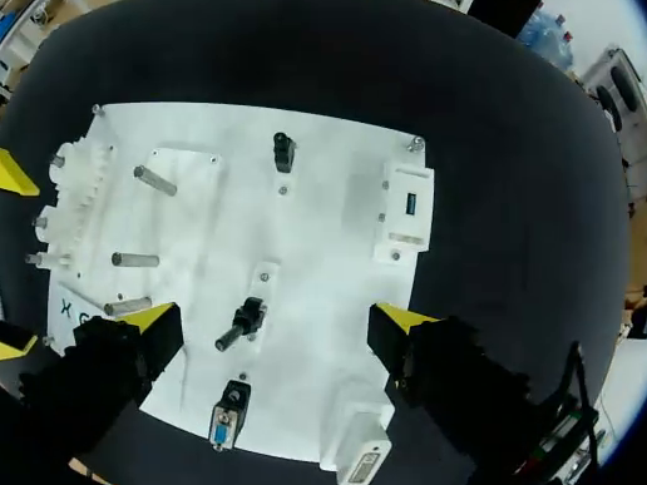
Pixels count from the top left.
1. Need depth of point (147, 367) from the camera. I need it in inches. Leave out the unit.
2.7
2. Need depth of point (69, 191) from the camera. I need it in inches. Leave out the unit.
5.2
3. Need depth of point (424, 46) from the camera. I need it in inches. Leave out the unit.
7.2
